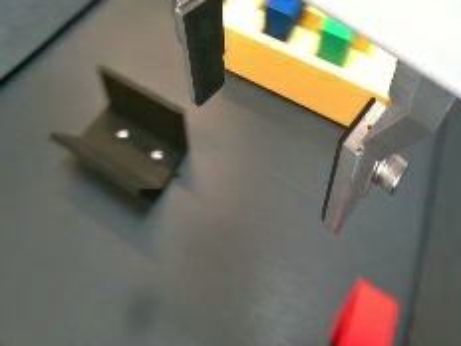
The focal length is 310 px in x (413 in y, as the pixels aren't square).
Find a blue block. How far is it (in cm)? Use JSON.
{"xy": [283, 10], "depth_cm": 36.6}
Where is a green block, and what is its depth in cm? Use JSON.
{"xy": [336, 40], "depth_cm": 35.3}
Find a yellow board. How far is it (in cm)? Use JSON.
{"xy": [293, 70], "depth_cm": 38.6}
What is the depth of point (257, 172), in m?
0.367
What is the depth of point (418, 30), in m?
0.063
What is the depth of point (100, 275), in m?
0.306
